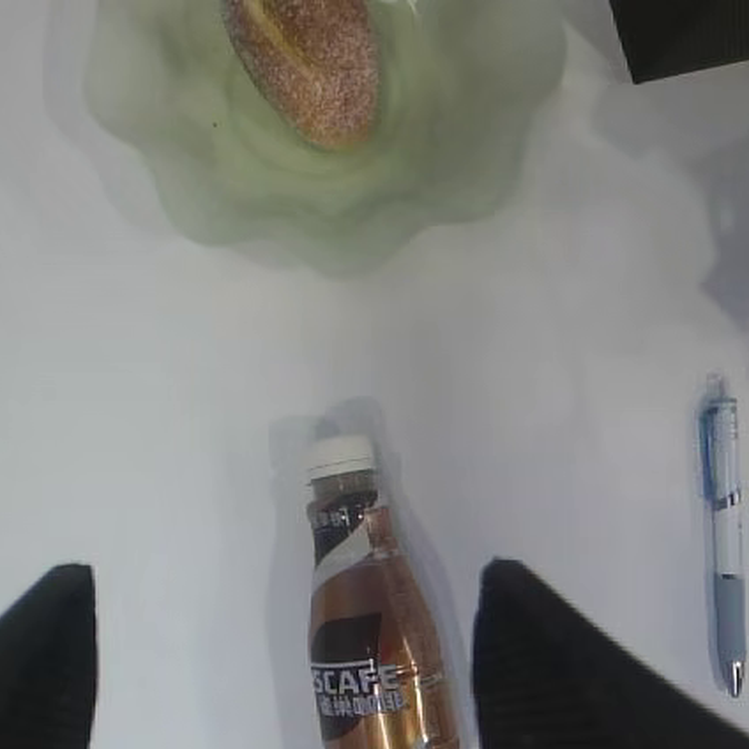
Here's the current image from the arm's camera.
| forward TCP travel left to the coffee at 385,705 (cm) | 19 |
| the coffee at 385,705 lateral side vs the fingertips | right |
